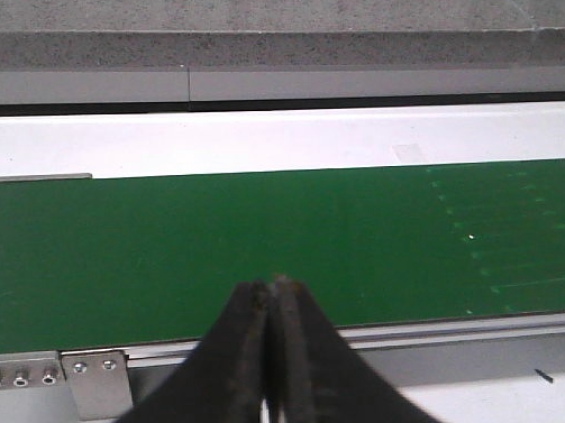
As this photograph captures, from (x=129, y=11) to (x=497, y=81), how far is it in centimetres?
41.9

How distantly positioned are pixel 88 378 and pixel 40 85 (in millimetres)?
368

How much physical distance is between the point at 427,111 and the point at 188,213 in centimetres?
36.4

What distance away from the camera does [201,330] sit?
31.8 centimetres

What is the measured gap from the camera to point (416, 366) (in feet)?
1.288

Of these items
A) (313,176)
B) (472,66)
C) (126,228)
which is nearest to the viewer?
(126,228)

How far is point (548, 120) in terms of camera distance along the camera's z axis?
2.116 ft

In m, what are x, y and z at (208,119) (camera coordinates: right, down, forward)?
(-0.081, -0.101, 0.598)

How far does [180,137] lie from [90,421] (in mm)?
307

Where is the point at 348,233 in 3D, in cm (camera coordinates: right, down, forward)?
(4.6, 1.5, 38.4)

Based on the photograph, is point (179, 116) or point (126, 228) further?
point (179, 116)

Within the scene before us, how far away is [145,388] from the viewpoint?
0.355 meters

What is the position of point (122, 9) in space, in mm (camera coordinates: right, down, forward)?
(-166, -210, 563)

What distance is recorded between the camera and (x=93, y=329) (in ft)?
1.028

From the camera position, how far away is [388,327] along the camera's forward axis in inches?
13.01

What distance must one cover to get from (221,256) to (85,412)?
123 mm

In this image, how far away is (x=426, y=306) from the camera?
33.9 cm

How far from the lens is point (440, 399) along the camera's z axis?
37.4 cm

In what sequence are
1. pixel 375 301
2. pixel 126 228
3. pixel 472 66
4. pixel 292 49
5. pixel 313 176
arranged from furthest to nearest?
pixel 472 66 → pixel 292 49 → pixel 313 176 → pixel 126 228 → pixel 375 301

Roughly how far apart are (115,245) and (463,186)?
0.262m

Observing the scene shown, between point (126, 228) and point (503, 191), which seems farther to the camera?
point (503, 191)

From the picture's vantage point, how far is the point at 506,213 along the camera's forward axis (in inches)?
16.11

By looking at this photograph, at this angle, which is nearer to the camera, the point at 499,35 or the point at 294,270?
the point at 294,270
